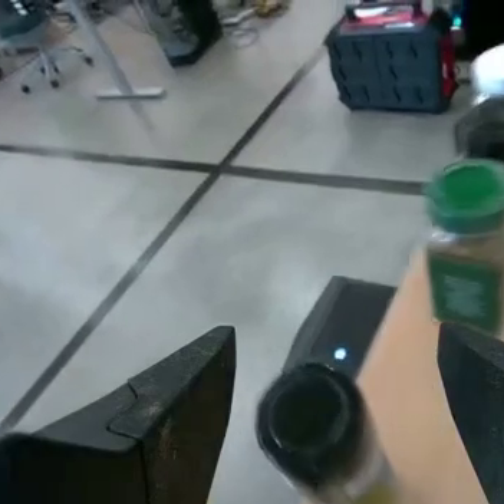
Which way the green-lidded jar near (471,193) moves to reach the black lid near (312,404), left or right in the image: left.
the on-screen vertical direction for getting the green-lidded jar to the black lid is down
